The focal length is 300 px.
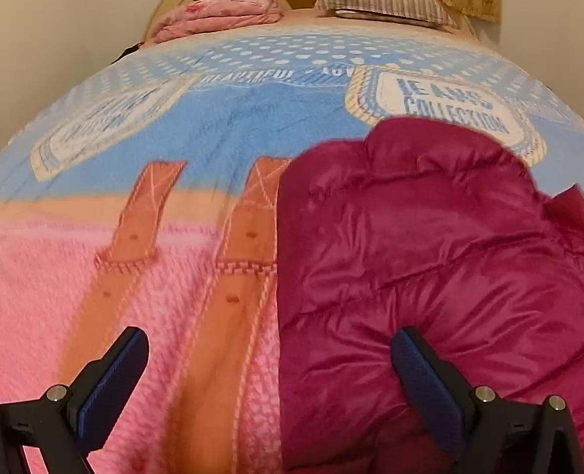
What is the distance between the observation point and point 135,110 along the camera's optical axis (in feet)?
1.404

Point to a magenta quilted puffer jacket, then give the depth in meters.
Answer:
[435,277], 0.122 meters

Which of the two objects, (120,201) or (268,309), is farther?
(120,201)

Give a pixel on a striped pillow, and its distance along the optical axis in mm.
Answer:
[382, 3], 990 mm

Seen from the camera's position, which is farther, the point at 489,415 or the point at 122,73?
the point at 122,73

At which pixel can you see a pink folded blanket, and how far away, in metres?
(221, 12), 0.985 metres

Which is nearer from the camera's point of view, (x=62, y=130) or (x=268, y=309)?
(x=268, y=309)

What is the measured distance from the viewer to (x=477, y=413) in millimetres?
58

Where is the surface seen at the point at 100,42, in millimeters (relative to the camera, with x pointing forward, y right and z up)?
(1430, -1289, 1377)

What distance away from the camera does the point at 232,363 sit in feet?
0.516

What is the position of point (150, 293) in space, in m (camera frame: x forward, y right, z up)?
(0.191, -0.099, -0.039)

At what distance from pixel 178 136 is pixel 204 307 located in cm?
24.5

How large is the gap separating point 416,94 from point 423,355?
44.2cm

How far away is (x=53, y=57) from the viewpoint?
115.8 centimetres

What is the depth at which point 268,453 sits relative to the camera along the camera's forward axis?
0.399ft

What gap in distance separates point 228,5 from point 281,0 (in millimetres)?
460

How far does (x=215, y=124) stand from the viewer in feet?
1.143

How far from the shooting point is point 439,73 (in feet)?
1.640

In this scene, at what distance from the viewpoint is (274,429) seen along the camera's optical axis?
0.130 meters

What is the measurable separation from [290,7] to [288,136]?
1.501m
